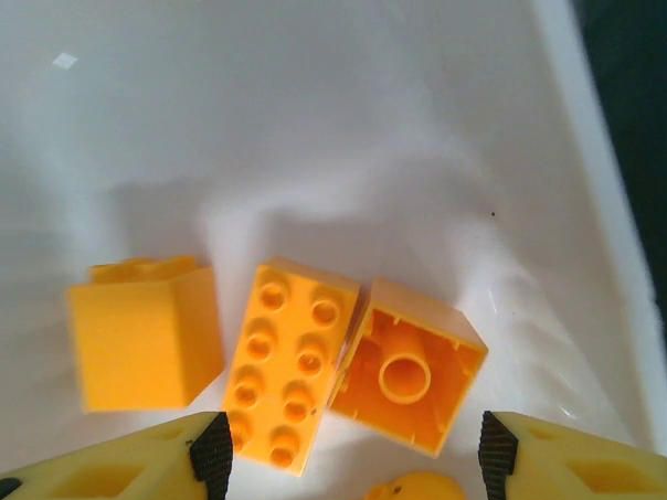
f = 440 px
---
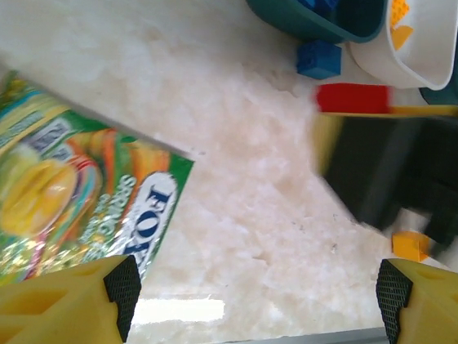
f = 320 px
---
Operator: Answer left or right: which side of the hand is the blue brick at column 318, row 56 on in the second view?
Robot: right
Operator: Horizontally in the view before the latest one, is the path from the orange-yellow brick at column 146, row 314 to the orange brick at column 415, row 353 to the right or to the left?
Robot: right
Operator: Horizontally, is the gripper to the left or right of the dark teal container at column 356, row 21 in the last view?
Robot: left
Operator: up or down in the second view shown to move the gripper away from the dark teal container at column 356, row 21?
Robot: down
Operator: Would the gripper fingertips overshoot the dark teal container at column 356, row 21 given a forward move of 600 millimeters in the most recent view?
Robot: yes
